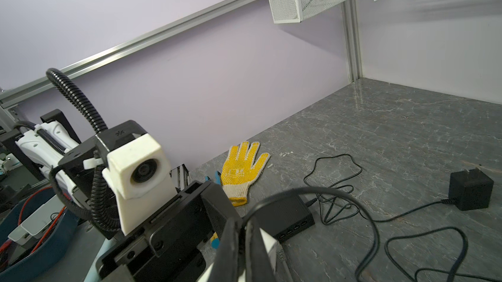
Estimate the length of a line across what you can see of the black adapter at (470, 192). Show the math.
Physical size ≈ 5.3 cm
Endpoints: (468, 170), (473, 209)
Size in pixels = √((473 - 468)² + (209 - 170)²) = 39 px
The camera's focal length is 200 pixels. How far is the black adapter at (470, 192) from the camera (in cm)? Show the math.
Depth = focal length · physical size / size in pixels = 200 · 5.3 / 39 = 27.2 cm
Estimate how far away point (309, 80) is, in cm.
73.7
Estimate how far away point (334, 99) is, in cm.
68.3
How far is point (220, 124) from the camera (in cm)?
68.5
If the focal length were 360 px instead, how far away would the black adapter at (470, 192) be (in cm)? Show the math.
Depth = focal length · physical size / size in pixels = 360 · 5.3 / 39 = 48.9 cm
